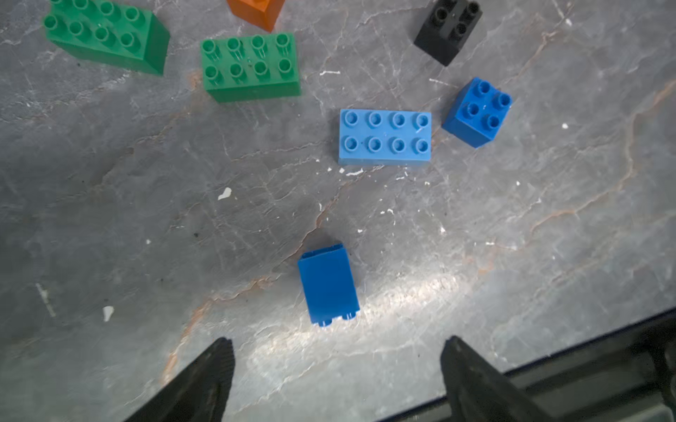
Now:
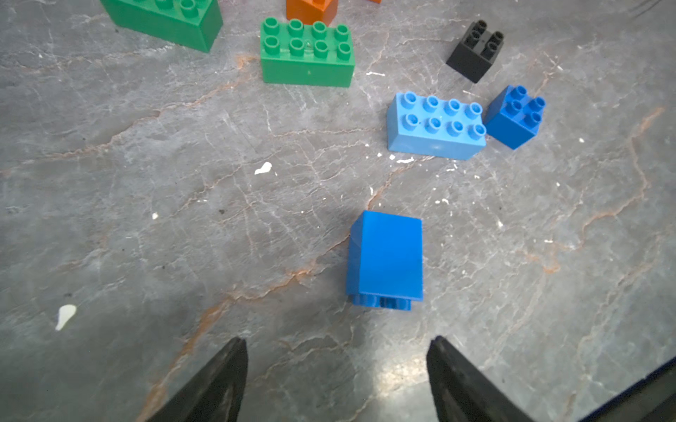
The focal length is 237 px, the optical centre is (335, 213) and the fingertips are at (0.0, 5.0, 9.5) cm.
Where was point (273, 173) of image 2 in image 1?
[233, 197]
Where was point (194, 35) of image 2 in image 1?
[144, 66]
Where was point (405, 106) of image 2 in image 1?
[347, 125]
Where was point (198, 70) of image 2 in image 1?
[156, 98]
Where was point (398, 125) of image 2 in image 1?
[339, 148]
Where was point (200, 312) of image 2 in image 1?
[192, 309]
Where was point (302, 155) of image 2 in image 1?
[257, 178]
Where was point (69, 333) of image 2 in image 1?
[113, 323]
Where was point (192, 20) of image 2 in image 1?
[136, 55]
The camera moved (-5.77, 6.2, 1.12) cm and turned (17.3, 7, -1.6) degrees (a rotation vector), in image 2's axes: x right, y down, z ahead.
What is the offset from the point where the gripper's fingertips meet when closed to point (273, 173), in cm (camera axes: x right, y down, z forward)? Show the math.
In image 1: (233, 197)
Lens distortion: small
With the camera's turn undone = (233, 197) rotated by (-17.3, -7, 1.6) degrees = (193, 267)
Disparity in y = 267 - 173 = 94 px
Pixels from centre = 267 - 213 = 54 px
Depth = (focal length * move down - pixels from centre * move ahead) / disparity = (237 * 6.2 - 54 * 1.12) / 94 = (1469.4 - 60.48) / 94 = 1408.92 / 94 = 15.0 cm
Right of the camera = (x - centre x) * depth / focal length = (273 - 335) * 15.0 / 237 = -3.9 cm
Down from the camera = (y - centre y) * depth / focal length = (173 - 213) * 15.0 / 237 = -2.5 cm
From the fingertips = (right, down, depth) - fingertips = (-3.9, -2.5, 15.0) - (0.0, 5.0, 9.5) = (-3.9, -7.5, 5.5) cm
Would closing now pinch that exact spot? no
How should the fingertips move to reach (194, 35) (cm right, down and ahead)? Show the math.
In image 1: (144, 66)
Lens distortion: small
With the camera's turn undone = (144, 66) rotated by (-17.3, -7, 1.6) degrees = (126, 137)
Disparity in y = 137 - 35 = 102 px
Pixels from centre = 137 - 213 = -76 px
Depth = (focal length * move down - pixels from centre * move ahead) / disparity = (237 * 6.2 - (-76) * 1.12) / 102 = (1469.4 - (-85.12)) / 102 = 1554.52 / 102 = 15.2 cm
Right of the camera: about -9.0 cm
Down from the camera: about -10.7 cm
From the fingertips = (right, down, depth) - fingertips = (-9.0, -10.7, 15.2) - (0.0, 5.0, 9.5) = (-9.0, -15.7, 5.7) cm
Would closing now pinch that exact spot? no
